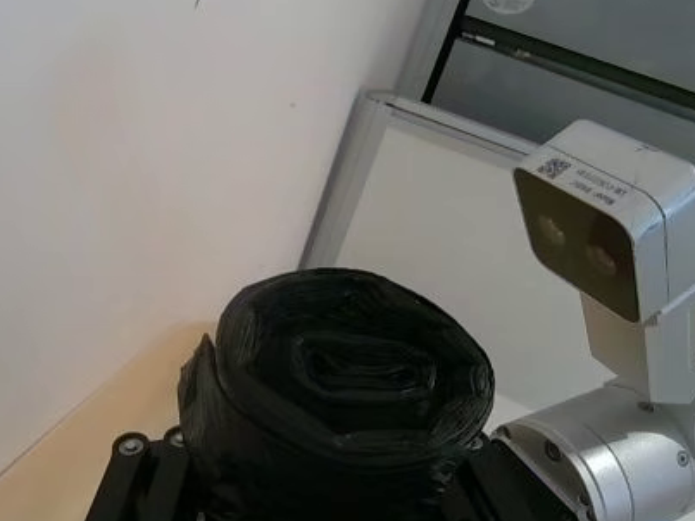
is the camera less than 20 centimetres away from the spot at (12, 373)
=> No.
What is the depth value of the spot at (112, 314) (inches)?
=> Looks like 15.0 inches.
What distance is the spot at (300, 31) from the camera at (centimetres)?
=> 49.7 centimetres.
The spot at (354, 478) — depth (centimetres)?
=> Looks like 10.7 centimetres.
